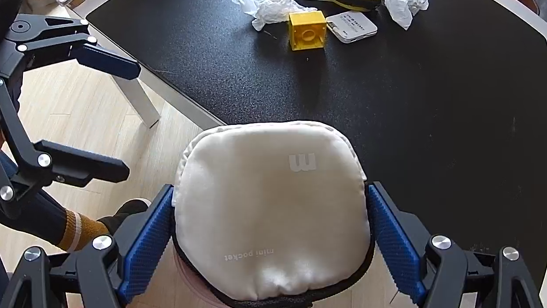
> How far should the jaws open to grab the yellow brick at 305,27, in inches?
approx. 1.3in
